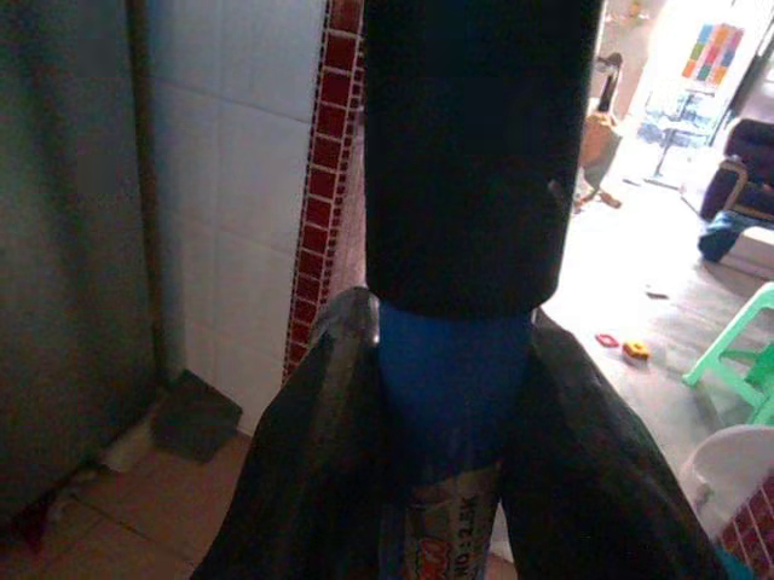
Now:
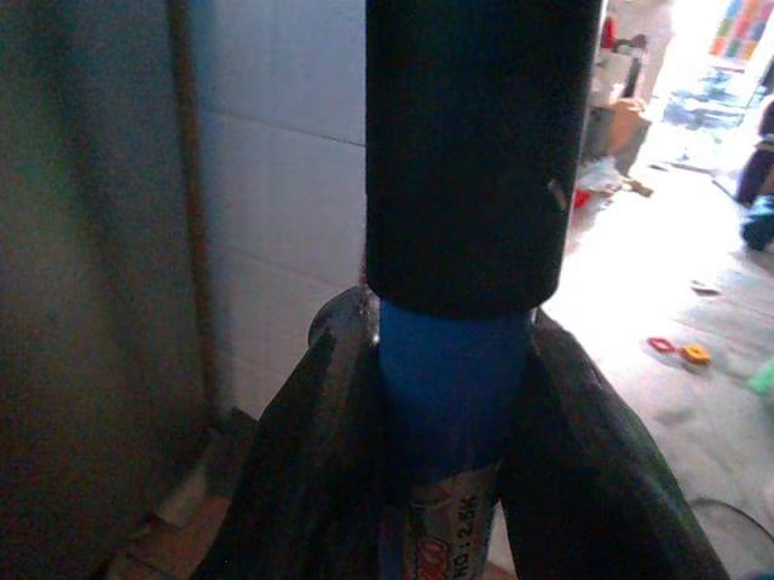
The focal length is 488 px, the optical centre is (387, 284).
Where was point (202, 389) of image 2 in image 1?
[152, 347]
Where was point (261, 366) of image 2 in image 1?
[210, 328]
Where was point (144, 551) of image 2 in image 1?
[87, 495]
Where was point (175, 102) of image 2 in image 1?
[132, 71]
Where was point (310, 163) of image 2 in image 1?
[255, 135]
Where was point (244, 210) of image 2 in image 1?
[196, 178]
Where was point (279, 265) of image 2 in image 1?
[227, 231]
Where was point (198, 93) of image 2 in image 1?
[157, 67]
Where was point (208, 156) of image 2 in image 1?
[164, 126]
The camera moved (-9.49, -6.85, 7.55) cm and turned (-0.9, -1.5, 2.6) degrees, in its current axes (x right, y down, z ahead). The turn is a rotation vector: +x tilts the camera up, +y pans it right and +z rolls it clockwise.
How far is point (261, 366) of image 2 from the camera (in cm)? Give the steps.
In image 1: (210, 328)
Lens distortion: small
Corrected for the turn = (210, 328) rotated by (0.9, 1.5, -2.6) degrees = (227, 328)
Shift in y = 328 - 366 = -38 px
Pixels from centre = 328 - 284 = 44 px
Depth = (focal length * move down - pixels from centre * move ahead) / shift = (488 * (-6.85) - 44 * 7.55) / (-38) = (-3342.8 - 332.2) / (-38) = -3675 / (-38) = 96.7 cm
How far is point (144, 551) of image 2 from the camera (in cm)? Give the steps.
In image 1: (87, 495)
Lens distortion: small
Corrected for the turn = (87, 495) rotated by (0.9, 1.5, -2.6) degrees = (116, 496)
Shift in y = 496 - 551 = -55 px
Pixels from centre = 496 - 284 = 212 px
Depth = (focal length * move down - pixels from centre * move ahead) / shift = (488 * (-6.85) - 212 * 7.55) / (-55) = (-3342.8 - 1600.6) / (-55) = -4943.4 / (-55) = 89.9 cm
